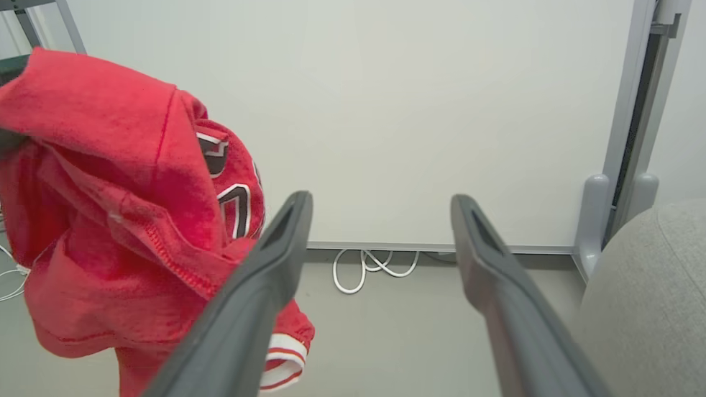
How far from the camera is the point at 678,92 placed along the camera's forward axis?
0.487m

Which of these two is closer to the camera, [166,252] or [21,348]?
[166,252]

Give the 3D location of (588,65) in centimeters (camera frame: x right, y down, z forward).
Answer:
(36.4, -20.6, 50.2)

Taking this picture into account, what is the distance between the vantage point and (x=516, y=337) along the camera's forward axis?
0.065m

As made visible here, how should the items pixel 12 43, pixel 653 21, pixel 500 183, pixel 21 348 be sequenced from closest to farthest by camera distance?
pixel 653 21
pixel 500 183
pixel 21 348
pixel 12 43

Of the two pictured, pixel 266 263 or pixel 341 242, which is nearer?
pixel 266 263

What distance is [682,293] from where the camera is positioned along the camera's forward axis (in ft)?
0.849

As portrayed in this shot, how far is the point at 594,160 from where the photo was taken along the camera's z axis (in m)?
0.575

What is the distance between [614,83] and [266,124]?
0.608m

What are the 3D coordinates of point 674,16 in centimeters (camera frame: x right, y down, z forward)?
(46.2, -26.3, 44.2)

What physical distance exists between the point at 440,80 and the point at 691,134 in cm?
42.4

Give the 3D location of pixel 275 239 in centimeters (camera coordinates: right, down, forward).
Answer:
(-1.9, 1.0, 9.1)

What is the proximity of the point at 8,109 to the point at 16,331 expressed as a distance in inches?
39.19

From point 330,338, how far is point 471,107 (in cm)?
49.8

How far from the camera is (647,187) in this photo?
56.9cm

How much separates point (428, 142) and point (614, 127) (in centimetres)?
31.2

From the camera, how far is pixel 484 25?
51.1 centimetres

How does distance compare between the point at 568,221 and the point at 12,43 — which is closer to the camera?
the point at 568,221

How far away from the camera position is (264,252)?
0.279 ft

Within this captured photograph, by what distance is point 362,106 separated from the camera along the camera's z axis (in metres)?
0.625

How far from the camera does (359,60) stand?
584 mm

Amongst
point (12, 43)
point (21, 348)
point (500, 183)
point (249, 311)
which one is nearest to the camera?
point (249, 311)

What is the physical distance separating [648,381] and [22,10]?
239.0 cm
